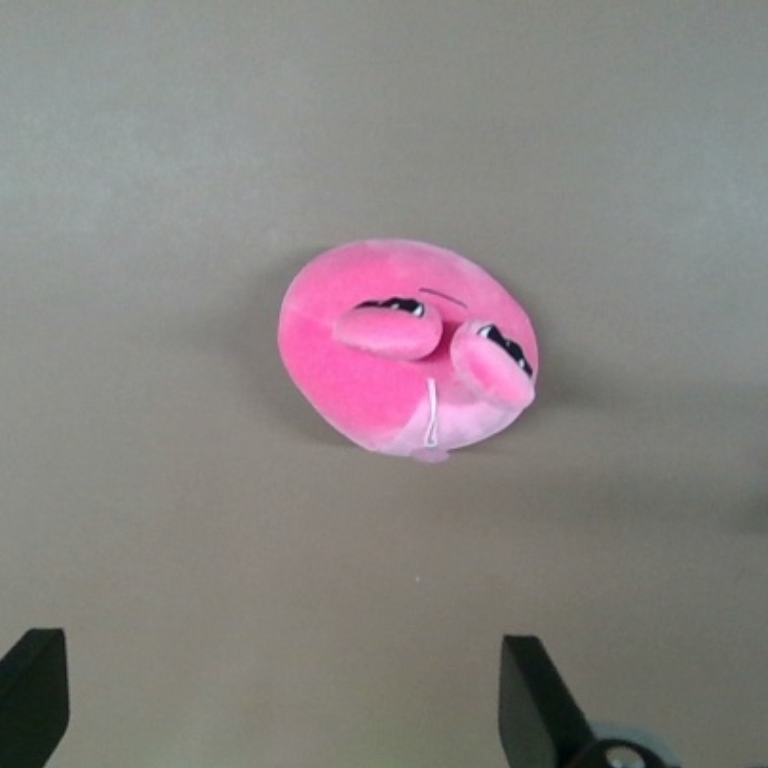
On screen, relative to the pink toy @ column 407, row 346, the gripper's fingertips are lower.
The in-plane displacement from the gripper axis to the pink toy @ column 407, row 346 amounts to 5.2 centimetres to the right and 7.2 centimetres up.
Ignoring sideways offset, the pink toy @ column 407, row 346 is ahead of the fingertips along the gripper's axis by 25.2 centimetres.
